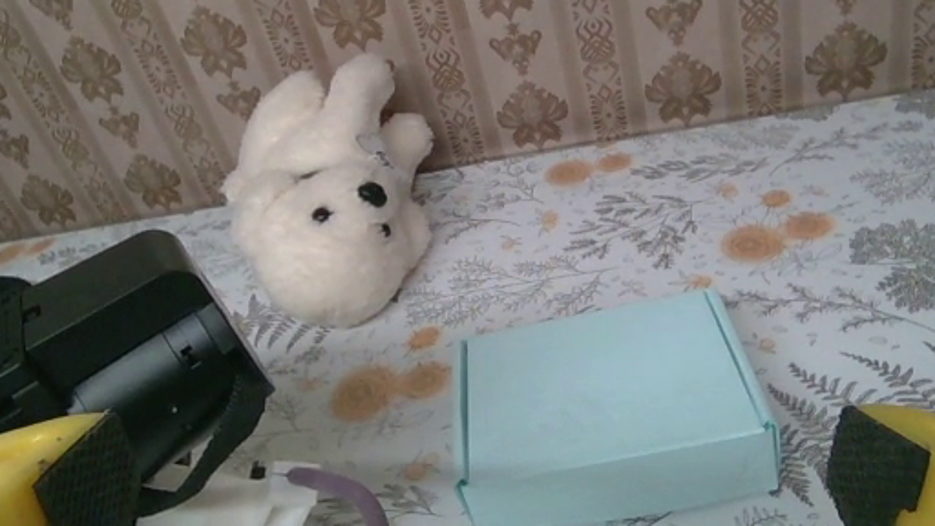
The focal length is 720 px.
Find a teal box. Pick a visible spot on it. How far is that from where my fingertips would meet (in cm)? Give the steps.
Where the fingertips would meet: pixel (483, 443), depth ≈ 9.3 cm
Teal box: pixel (629, 410), depth ≈ 35.0 cm
Ahead = object depth - fingertip depth = 35.0 - 9.3 = 25.7 cm
Right of the fingertips ≈ 7.5 cm
Down from the fingertips ≈ 8.2 cm
Total distance = sqrt(ahead^2 + right^2 + down^2) = sqrt(25.7^2 + 7.5^2 + 8.2^2) = 28.0 cm
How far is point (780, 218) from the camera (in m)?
0.51
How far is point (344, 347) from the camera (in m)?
0.51
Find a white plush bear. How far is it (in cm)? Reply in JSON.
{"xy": [329, 221], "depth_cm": 49.0}
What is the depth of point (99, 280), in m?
0.22
